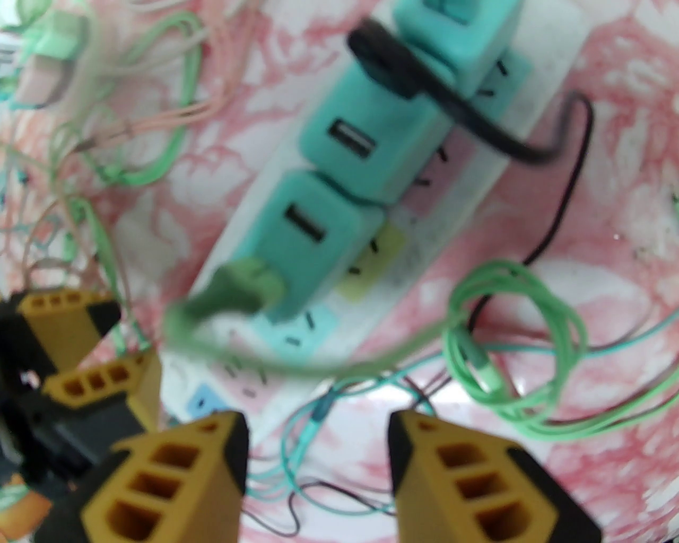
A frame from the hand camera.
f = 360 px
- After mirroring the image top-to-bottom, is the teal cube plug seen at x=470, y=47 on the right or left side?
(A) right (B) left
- (A)
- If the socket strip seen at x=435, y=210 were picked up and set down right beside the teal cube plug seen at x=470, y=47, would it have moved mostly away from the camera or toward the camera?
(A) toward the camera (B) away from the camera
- (A)
